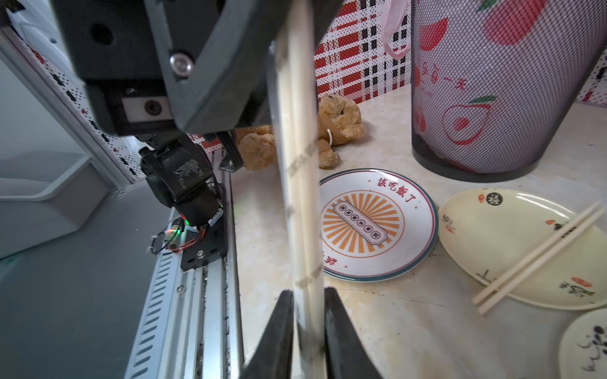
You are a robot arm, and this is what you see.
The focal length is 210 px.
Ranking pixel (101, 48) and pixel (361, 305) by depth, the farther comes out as pixel (361, 305).
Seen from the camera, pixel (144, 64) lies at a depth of 9.1 cm.
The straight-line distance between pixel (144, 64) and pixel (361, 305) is 26.3 cm.
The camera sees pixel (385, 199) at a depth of 34.4 cm.
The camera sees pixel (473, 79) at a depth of 26.1 cm.
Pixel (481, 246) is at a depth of 25.7 cm.
